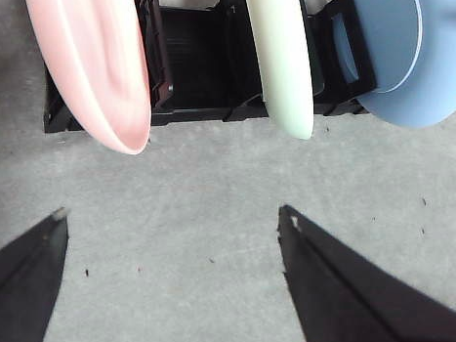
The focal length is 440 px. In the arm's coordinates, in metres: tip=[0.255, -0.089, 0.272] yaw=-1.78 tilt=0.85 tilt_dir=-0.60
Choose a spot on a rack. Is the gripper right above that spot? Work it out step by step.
Rack: at (196, 66)
Going straight down, the gripper lands at: (47, 277)
Gap right in the image ≈ 0.118 m
Gap up in the image ≈ 0.194 m
Image right, in the arm's axes = (cos(yaw), sin(yaw)) = (cos(-1.78), sin(-1.78)) = (-0.208, -0.978)
Image up, in the arm's axes = (-sin(yaw), cos(yaw)) = (0.978, -0.208)
Move = gap right × image right + gap up × image up = 0.118 × (-0.208, -0.978) + 0.194 × (0.978, -0.208) = (0.165, -0.156) m
New position = tip + move = (0.255, -0.089) + (0.165, -0.156) = (0.420, -0.245) m
Length of the move = √(0.165² + (-0.156)²) = 0.227 m
Lined up (within 0.02 m)? 0.227 ≥ 0.02, so no
